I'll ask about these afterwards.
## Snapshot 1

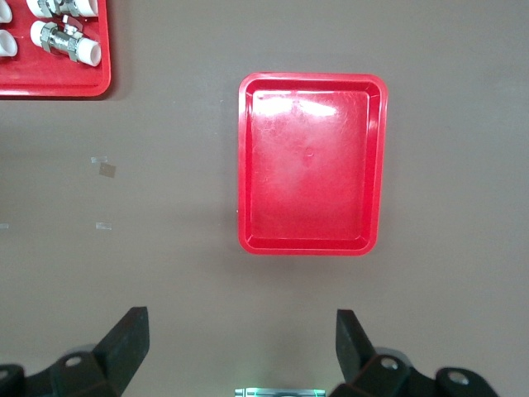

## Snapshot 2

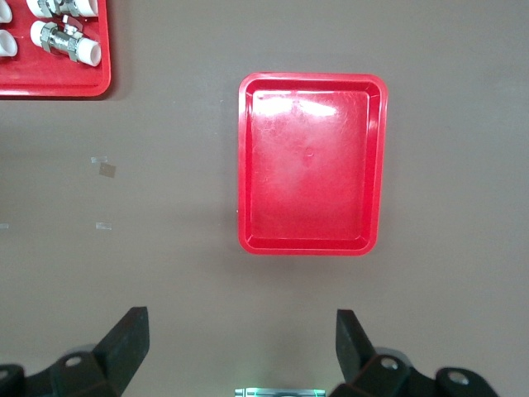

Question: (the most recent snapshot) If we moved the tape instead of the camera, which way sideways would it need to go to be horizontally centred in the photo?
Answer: right

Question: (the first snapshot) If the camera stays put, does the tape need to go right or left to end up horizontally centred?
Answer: right

